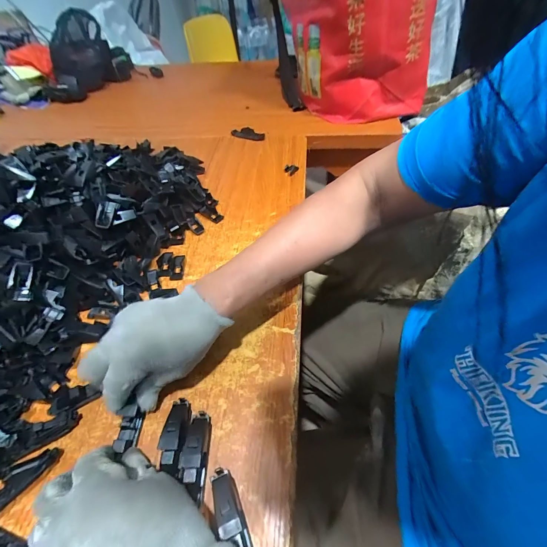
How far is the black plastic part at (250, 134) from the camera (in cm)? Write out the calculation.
Endpoints: (231, 131), (265, 138)
Real size ~ 7.4 cm
Apparent size = sqrt((265 - 231)**2 + (138 - 131)**2) = 35 px
Focal length ~ 290 px
Distance = focal length * real size / apparent size = 290 * 7.4 / 35 = 61.3 cm
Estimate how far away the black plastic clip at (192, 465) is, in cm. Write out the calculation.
Endpoints: (204, 411), (193, 500)
Real size ~ 7.9 cm
Apparent size = sqrt((204 - 193)**2 + (500 - 411)**2) = 90 px
Distance = focal length * real size / apparent size = 290 * 7.9 / 90 = 25.5 cm
